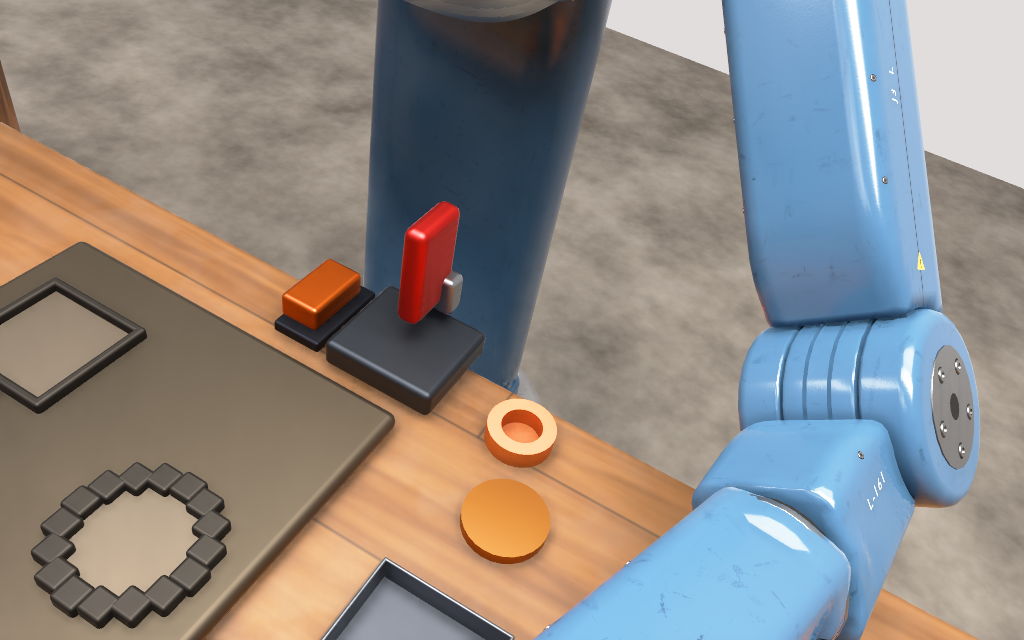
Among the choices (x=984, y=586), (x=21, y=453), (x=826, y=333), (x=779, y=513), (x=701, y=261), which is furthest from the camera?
(x=701, y=261)

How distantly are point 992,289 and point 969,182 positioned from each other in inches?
25.30

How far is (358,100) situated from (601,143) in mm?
791

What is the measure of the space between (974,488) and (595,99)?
1.716 meters

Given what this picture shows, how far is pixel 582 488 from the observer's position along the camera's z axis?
2.190 feet

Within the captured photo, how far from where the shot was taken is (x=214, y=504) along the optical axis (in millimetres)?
570

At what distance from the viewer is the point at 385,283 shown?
48.55 inches

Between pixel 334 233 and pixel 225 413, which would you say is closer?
pixel 225 413

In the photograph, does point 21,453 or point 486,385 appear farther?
point 486,385

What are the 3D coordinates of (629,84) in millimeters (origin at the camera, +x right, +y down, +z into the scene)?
(432, -866, 2968)

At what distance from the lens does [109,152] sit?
2159mm

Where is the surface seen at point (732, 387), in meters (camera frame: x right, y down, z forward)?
(0.521, 0.160, 1.909)

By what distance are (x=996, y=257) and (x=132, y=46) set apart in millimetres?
2809

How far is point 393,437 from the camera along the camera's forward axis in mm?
673

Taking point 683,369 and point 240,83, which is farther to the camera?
point 240,83

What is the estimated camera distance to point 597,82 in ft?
9.635

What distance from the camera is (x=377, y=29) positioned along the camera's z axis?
99.6 centimetres

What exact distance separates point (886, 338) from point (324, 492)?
0.401m

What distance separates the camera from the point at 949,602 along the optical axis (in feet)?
5.173

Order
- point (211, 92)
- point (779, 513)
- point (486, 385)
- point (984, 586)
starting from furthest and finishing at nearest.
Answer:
point (211, 92)
point (984, 586)
point (486, 385)
point (779, 513)

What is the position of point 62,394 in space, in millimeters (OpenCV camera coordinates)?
(-347, 57, 623)

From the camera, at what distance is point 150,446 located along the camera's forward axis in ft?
1.992

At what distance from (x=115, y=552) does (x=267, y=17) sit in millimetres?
2705
